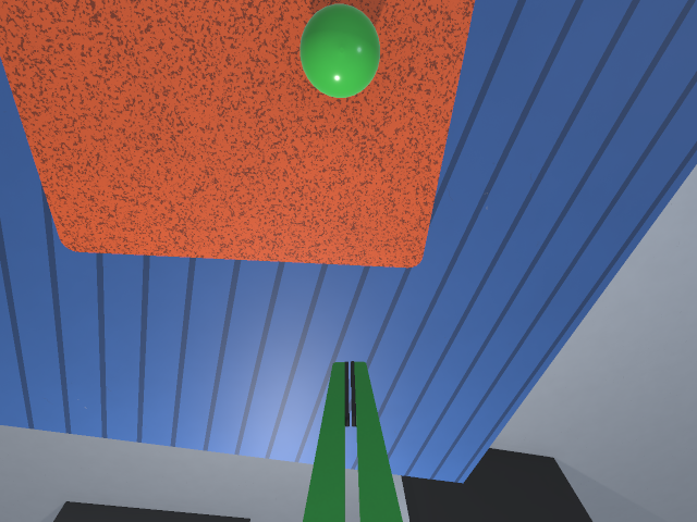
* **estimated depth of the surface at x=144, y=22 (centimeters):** 18.9
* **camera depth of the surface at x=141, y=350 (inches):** 11.6
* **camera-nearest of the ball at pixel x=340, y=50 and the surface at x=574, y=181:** ball at pixel x=340, y=50
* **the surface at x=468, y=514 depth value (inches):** 44.6
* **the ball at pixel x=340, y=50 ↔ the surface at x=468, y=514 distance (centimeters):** 141.2
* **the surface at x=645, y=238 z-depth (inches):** 39.3
